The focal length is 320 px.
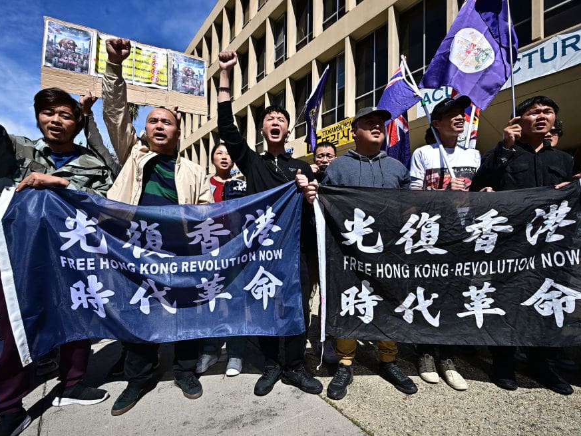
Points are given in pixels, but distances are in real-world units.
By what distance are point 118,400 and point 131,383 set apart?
122mm

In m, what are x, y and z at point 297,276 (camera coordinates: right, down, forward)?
(0.06, 0.45, 2.47)

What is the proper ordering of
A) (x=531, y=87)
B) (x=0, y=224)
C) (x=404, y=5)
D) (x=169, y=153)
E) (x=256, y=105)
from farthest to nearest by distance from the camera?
(x=256, y=105)
(x=404, y=5)
(x=531, y=87)
(x=169, y=153)
(x=0, y=224)

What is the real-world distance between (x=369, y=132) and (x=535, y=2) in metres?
6.59

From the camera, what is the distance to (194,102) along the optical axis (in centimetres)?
452

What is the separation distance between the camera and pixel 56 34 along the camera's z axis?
12.9 feet

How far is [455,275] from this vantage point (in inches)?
91.7

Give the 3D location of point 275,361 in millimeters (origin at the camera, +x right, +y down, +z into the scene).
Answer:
(-112, 1144, 2571)

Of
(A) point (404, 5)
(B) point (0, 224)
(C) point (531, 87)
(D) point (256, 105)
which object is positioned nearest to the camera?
(B) point (0, 224)

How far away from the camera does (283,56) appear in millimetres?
14654

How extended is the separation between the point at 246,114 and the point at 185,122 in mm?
11610

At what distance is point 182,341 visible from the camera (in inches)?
97.4

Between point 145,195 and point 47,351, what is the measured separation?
1.19 metres

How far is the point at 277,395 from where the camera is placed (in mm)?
2337

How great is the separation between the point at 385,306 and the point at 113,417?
198 cm

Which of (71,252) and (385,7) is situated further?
(385,7)

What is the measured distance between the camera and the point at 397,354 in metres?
2.97

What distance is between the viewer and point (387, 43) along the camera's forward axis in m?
9.88

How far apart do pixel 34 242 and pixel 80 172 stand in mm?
645

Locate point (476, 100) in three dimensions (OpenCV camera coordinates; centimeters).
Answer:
(177, -112, 297)

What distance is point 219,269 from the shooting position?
7.92 ft

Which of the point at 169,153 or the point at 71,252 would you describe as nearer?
the point at 71,252

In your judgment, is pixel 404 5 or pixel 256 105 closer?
pixel 404 5
